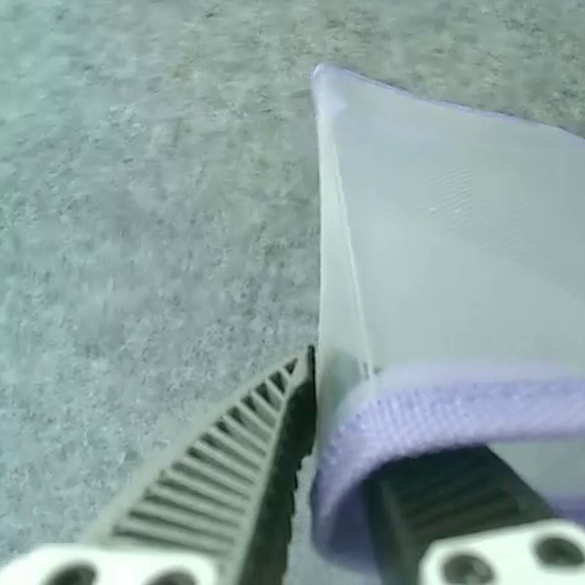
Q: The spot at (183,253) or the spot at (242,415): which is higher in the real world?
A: The spot at (242,415)
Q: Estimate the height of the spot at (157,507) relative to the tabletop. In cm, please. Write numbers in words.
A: Eighteen centimetres
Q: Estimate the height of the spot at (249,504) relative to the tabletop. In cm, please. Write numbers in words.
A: Eighteen centimetres
